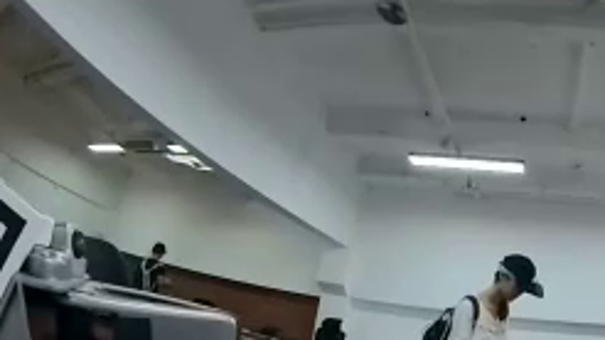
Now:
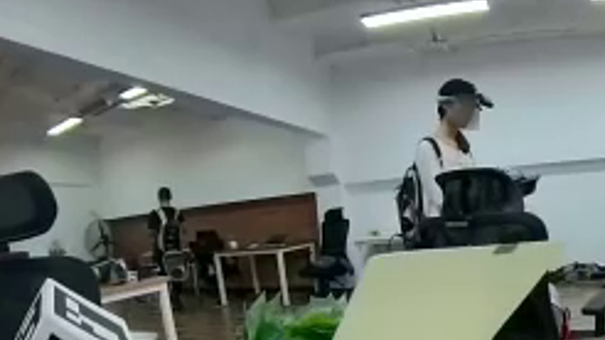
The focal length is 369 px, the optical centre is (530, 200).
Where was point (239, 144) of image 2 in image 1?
[260, 228]
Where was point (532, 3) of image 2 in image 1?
[563, 172]
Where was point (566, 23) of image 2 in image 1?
[591, 193]
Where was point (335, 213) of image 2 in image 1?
[334, 323]
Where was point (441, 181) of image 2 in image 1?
out of view
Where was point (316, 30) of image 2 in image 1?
[363, 151]
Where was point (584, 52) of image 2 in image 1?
[602, 222]
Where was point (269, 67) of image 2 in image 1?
[313, 173]
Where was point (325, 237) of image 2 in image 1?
out of view
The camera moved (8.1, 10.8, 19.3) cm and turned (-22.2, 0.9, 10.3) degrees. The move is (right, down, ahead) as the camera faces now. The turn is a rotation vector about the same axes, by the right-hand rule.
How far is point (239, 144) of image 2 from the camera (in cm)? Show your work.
In image 1: (260, 228)
Lens distortion: too large to triangulate
Depth ≈ 456.8 cm
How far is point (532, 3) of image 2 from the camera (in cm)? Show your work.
In image 1: (563, 172)
Lens distortion: too large to triangulate
Depth ≈ 399.5 cm
